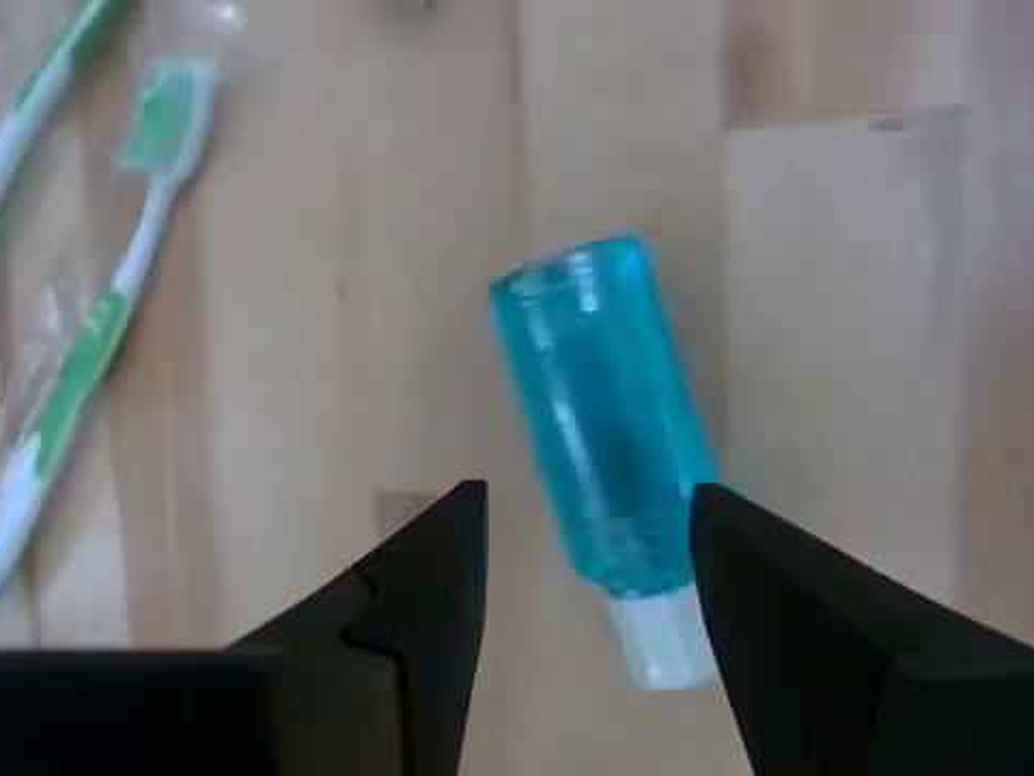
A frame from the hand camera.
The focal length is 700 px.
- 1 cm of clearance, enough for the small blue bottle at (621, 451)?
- no
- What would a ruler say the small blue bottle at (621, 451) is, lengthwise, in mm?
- It measures roughly 91 mm.
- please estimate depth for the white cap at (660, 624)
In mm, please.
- Maybe 138 mm.
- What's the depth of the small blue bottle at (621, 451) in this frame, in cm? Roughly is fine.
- Roughly 13 cm.
